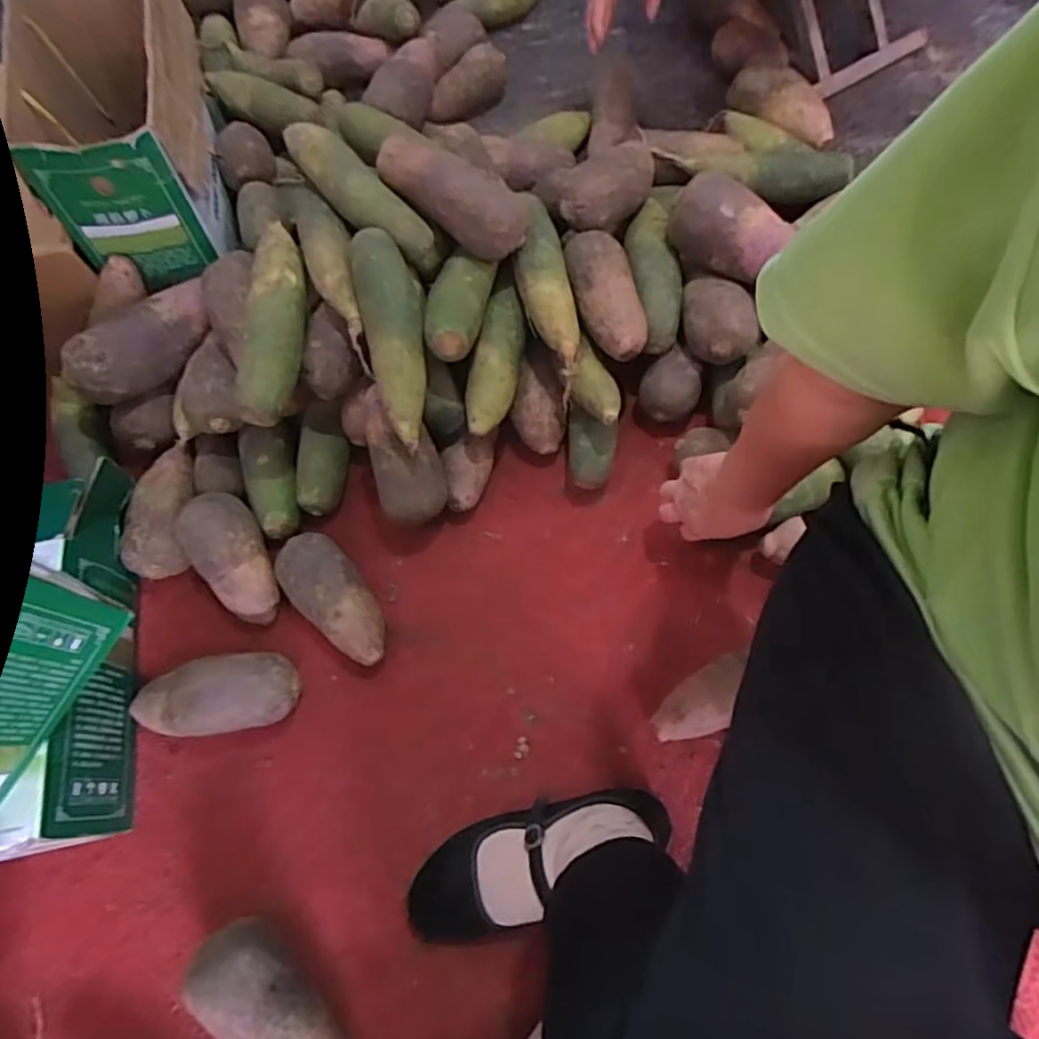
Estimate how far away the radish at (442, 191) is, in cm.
65.6
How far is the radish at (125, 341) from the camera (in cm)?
72.1
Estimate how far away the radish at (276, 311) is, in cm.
65.5
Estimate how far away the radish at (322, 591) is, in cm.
68.1
